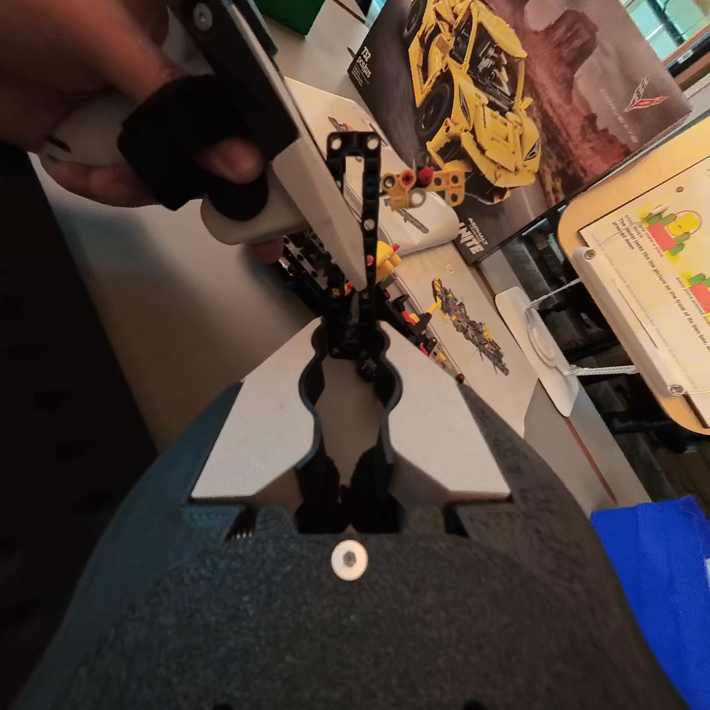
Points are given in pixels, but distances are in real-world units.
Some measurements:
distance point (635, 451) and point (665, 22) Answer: 489.5 cm
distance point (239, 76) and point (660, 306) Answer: 49.1 cm
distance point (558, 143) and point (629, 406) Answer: 250.4 cm
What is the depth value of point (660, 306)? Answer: 36.3 cm
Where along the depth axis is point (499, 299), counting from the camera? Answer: 49.8 cm
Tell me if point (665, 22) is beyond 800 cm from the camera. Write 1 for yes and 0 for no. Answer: 0
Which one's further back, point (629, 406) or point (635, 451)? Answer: point (635, 451)
